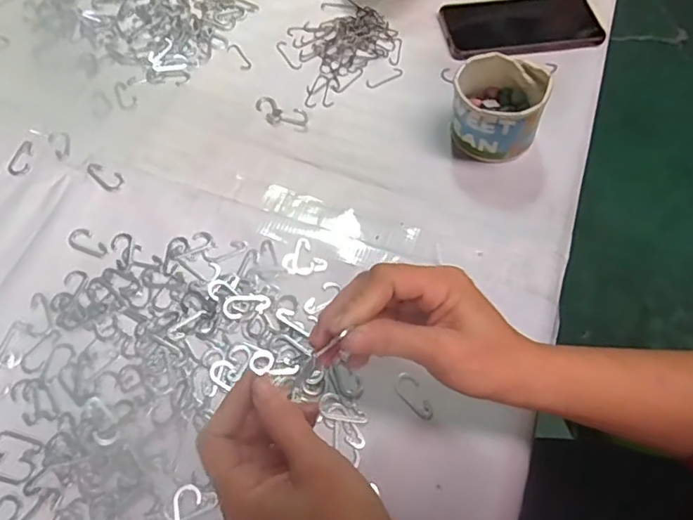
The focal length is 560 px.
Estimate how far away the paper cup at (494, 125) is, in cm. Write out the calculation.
Opposite edges: (498, 52), (498, 163)
Physical size ≈ 10.0 cm
Apparent size = 163 − 52 = 111 px
Depth = focal length × physical size ÷ apparent size = 560 × 10.0 ÷ 111 = 50.5 cm
